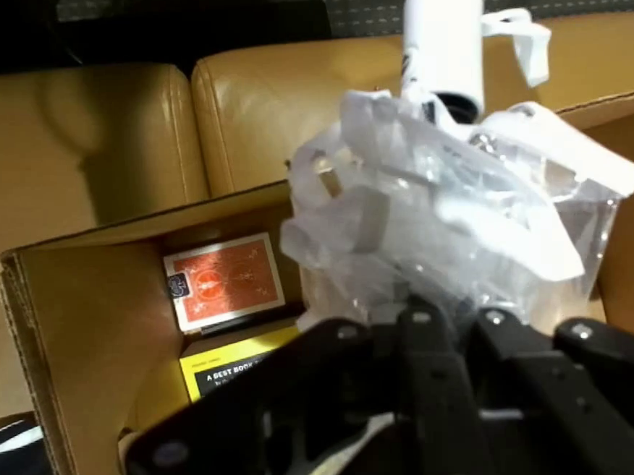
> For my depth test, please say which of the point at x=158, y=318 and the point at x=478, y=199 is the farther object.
point at x=158, y=318
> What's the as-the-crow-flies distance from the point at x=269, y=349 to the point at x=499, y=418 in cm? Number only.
36.1
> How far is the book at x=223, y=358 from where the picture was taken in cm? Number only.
44.0
